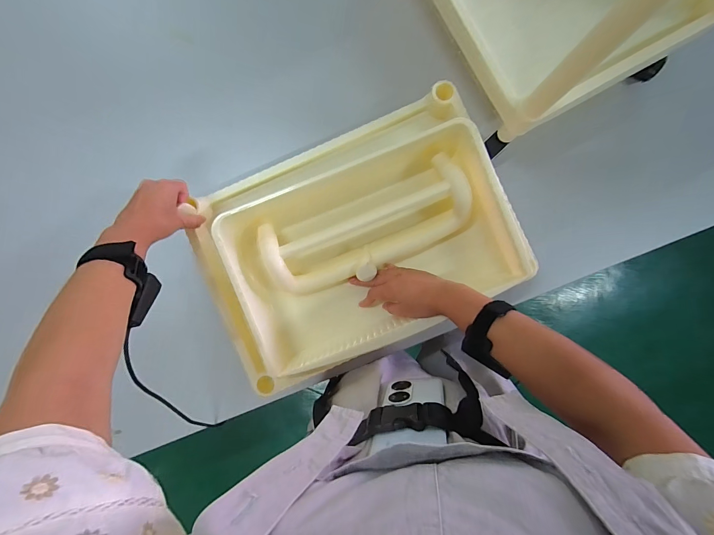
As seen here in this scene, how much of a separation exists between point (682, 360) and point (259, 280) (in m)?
1.764

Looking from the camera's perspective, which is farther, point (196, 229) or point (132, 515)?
point (196, 229)

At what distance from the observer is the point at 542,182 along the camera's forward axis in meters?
0.698

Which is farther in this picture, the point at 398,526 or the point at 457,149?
the point at 457,149

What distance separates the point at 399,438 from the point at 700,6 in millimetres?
687

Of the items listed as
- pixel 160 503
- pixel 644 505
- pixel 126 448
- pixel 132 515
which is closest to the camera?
pixel 644 505

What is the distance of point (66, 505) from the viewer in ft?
0.596

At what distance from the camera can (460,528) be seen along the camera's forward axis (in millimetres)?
169

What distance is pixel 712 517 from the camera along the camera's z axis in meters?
0.175

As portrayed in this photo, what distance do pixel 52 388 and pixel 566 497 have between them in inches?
13.85

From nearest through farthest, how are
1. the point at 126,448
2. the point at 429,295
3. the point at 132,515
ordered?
1. the point at 132,515
2. the point at 429,295
3. the point at 126,448

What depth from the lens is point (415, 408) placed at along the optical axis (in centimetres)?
33.6

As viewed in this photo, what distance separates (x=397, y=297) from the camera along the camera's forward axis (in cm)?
45.9

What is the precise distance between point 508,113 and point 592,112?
283 mm

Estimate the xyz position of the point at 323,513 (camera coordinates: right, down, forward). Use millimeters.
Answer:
(-19, 141, 184)

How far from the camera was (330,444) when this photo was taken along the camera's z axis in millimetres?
265

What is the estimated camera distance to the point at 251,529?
171mm

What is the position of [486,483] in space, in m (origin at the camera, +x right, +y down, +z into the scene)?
(0.077, 0.129, 0.191)

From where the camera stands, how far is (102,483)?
0.198 metres

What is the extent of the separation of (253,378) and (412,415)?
0.274 m

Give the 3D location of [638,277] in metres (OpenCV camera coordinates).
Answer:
(1.166, 0.042, 1.329)

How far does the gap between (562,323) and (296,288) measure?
1267 millimetres

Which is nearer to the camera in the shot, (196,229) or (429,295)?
(429,295)
